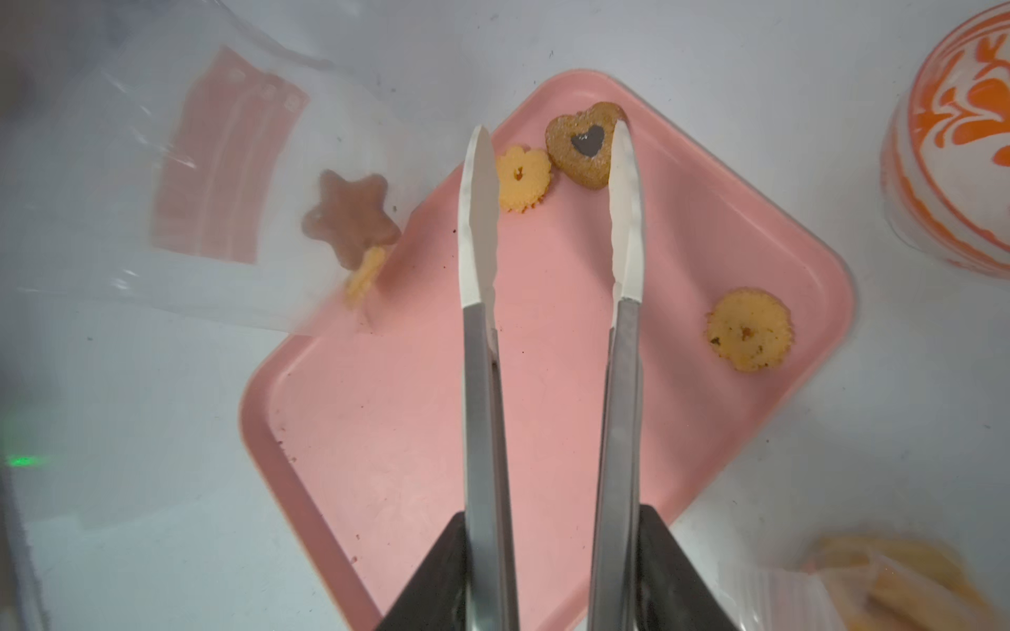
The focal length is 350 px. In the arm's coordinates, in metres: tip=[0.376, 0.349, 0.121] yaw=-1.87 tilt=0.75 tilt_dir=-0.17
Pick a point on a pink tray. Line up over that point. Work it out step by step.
Pink tray: at (545, 437)
Going straight down, the gripper lands at: (556, 483)
Error right in the picture ≈ -0.006 m
Error up in the picture ≈ 0.022 m
Picture right, in the arm's axes = (cos(yaw), sin(yaw)) = (cos(-1.87), sin(-1.87)) = (-0.295, -0.956)
Picture up, in the arm's axes = (-sin(yaw), cos(yaw)) = (0.956, -0.295)
Move = error right × picture right + error up × picture up = -0.006 × (-0.295, -0.956) + 0.022 × (0.956, -0.295) = (0.023, -0.001) m
New position = tip + move = (0.376, 0.349) + (0.023, -0.001) = (0.399, 0.348) m
Distance to move = √(0.023² + (-0.001)²) = 0.023 m
Lined up before the move (within 0.02 m)? 0.023 ≥ 0.02, so no
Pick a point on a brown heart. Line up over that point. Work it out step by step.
Brown heart: at (585, 145)
Going straight down, the gripper lands at: (556, 483)
Error right in the picture ≈ 0.021 m
Error up in the picture ≈ 0.189 m
Picture right, in the arm's axes = (cos(yaw), sin(yaw)) = (cos(-1.87), sin(-1.87)) = (-0.295, -0.956)
Picture up, in the arm's axes = (-sin(yaw), cos(yaw)) = (0.956, -0.295)
Move = error right × picture right + error up × picture up = 0.021 × (-0.295, -0.956) + 0.189 × (0.956, -0.295) = (0.174, -0.076) m
New position = tip + move = (0.376, 0.349) + (0.174, -0.076) = (0.550, 0.273) m
Distance to move = √(0.174² + (-0.076)²) = 0.190 m
Lined up before the move (within 0.02 m)? 0.190 ≥ 0.02, so no
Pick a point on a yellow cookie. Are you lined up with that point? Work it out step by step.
Yellow cookie: at (366, 277)
Going straight down, the gripper lands at: (556, 483)
Error right in the picture ≈ -0.116 m
Error up in the picture ≈ 0.111 m
Picture right, in the arm's axes = (cos(yaw), sin(yaw)) = (cos(-1.87), sin(-1.87)) = (-0.295, -0.956)
Picture up, in the arm's axes = (-sin(yaw), cos(yaw)) = (0.956, -0.295)
Move = error right × picture right + error up × picture up = -0.116 × (-0.295, -0.956) + 0.111 × (0.956, -0.295) = (0.140, 0.078) m
New position = tip + move = (0.376, 0.349) + (0.140, 0.078) = (0.516, 0.427) m
Distance to move = √(0.140² + 0.078²) = 0.160 m
Lined up (within 0.02 m)? 0.160 ≥ 0.02, so no
